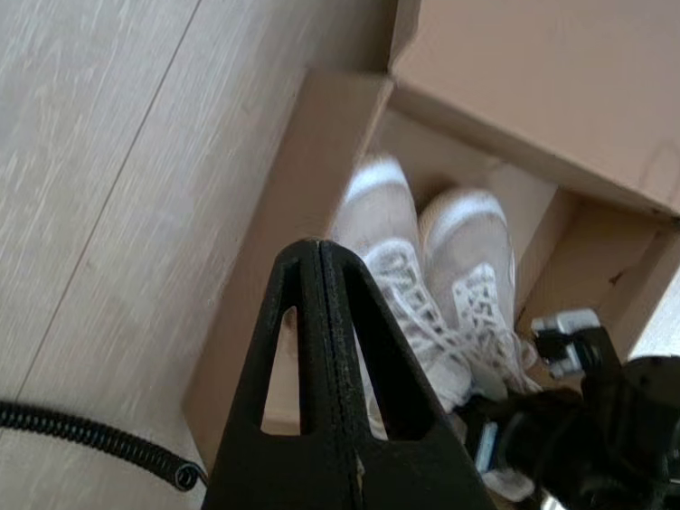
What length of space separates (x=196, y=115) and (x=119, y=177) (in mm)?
75

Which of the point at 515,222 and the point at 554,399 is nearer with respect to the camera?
the point at 554,399

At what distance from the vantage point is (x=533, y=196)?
0.594m

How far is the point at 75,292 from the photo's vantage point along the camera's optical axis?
0.425 meters

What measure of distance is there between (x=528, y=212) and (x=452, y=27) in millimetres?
269

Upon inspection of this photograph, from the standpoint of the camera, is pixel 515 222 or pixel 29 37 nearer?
pixel 29 37

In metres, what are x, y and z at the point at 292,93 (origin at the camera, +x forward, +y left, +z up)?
(0.470, 0.039, 0.128)

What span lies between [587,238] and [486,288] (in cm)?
15.3

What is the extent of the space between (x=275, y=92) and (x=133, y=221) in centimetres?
15.0

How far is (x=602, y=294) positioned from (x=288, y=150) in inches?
12.60

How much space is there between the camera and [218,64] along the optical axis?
0.437 m

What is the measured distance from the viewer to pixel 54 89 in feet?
1.276

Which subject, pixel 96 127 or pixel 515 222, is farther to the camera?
pixel 515 222

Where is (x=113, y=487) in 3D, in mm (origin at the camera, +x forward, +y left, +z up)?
(477, 197, -202)

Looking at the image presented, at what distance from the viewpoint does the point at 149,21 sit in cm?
40.7

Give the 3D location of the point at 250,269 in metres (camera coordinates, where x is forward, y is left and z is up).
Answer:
(0.453, 0.072, -0.011)

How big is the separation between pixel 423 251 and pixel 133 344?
0.249 m

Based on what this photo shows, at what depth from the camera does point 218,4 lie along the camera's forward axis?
426mm

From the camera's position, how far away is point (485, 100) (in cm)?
38.9

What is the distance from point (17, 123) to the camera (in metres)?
0.382

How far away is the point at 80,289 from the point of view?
1.400 ft
